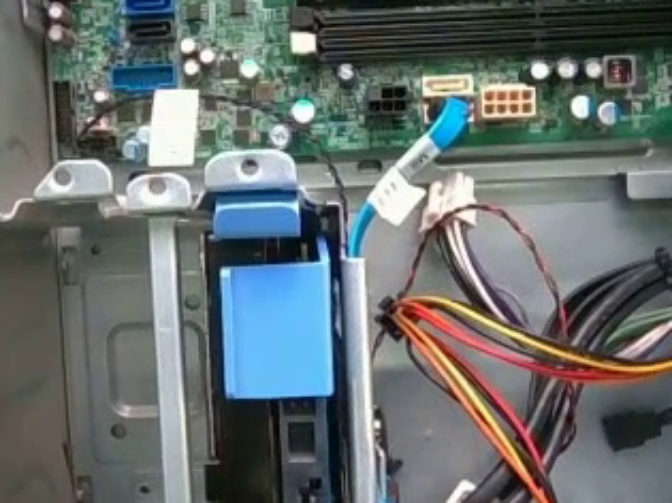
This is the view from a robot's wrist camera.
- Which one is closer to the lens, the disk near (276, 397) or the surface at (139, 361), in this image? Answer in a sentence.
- It's the disk near (276, 397).
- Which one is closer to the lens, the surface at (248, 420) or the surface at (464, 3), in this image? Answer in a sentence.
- It's the surface at (248, 420).
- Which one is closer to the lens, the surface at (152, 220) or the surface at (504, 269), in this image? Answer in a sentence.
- It's the surface at (152, 220).
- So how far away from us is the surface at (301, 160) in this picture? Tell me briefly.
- Maybe 30.9 cm.
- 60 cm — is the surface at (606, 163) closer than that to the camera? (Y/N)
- Y.
